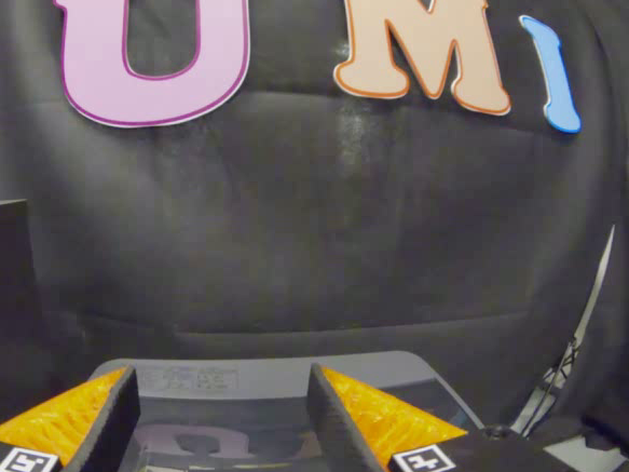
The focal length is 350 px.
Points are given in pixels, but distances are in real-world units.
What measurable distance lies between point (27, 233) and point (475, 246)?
0.585 m

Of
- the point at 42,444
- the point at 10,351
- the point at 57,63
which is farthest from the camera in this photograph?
the point at 57,63

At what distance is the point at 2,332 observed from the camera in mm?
176

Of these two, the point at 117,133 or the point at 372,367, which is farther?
the point at 117,133

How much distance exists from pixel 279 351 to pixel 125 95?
1.548 feet

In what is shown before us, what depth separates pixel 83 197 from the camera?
403 millimetres

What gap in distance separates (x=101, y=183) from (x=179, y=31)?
0.259 m

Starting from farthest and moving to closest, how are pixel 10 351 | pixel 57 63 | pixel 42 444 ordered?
pixel 57 63 > pixel 10 351 > pixel 42 444

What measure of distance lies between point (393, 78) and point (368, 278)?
0.316m

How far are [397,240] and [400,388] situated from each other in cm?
24.6

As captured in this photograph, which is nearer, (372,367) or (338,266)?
(372,367)

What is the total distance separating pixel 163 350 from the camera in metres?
0.477

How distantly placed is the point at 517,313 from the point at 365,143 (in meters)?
0.470

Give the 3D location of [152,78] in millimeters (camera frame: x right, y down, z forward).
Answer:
(-194, -236, 375)

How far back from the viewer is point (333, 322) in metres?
0.514

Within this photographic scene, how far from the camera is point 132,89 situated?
0.375 meters

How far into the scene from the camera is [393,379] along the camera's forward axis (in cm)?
32.9

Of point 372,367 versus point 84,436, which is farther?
point 372,367

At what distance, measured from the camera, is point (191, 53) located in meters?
0.377

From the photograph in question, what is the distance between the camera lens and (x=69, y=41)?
13.11 inches

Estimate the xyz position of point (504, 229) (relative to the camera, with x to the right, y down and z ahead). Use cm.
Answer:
(32.5, -1.3, 53.7)

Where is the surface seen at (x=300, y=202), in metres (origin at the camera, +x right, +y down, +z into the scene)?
(-0.017, -0.050, 0.457)

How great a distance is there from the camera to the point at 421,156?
18.53 inches
